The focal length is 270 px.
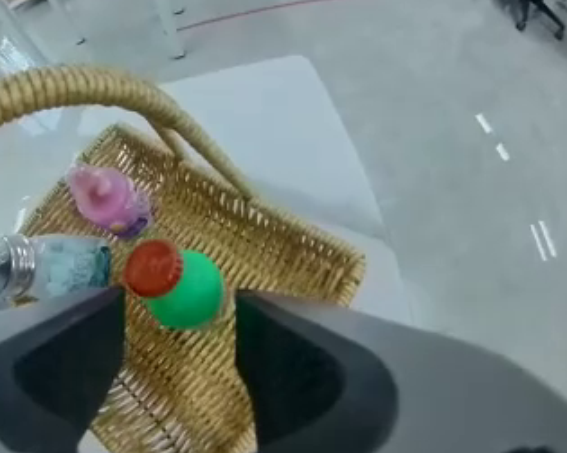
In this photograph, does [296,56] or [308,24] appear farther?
[308,24]

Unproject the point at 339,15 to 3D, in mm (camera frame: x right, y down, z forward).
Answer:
(379, -1061, 1217)

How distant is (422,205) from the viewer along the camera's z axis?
89.6cm

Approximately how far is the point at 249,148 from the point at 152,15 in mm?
1620

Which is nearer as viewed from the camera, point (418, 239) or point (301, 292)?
point (301, 292)

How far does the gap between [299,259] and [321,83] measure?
0.421 metres

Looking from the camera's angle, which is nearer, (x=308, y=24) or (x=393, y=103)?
(x=393, y=103)

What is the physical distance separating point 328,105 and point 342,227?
0.215 meters

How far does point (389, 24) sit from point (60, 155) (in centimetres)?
175.4

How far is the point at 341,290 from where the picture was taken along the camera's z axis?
14.4cm

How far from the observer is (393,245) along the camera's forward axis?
0.852 meters

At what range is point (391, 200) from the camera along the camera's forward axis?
2.939ft

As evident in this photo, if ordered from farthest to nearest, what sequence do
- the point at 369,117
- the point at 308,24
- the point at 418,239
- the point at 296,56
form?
the point at 308,24, the point at 369,117, the point at 418,239, the point at 296,56

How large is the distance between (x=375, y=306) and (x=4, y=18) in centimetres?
160.0

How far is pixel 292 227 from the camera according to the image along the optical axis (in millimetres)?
153

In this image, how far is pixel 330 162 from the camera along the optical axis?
16.52 inches

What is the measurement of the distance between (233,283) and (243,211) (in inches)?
1.78

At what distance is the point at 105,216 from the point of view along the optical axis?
0.427ft

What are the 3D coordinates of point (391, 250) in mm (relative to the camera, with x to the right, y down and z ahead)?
(144, 34, 384)

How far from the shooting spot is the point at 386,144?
96.2 cm

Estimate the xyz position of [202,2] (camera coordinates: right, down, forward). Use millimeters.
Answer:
(-399, -1378, 1267)

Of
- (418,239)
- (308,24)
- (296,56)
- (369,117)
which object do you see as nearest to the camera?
(296,56)

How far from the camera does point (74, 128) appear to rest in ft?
3.028
